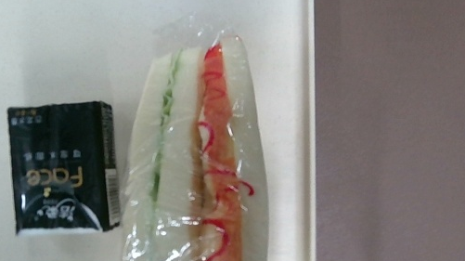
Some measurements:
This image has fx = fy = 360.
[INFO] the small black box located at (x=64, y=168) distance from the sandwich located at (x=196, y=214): 5 in
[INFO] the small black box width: 2 in
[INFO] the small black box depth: 8 in
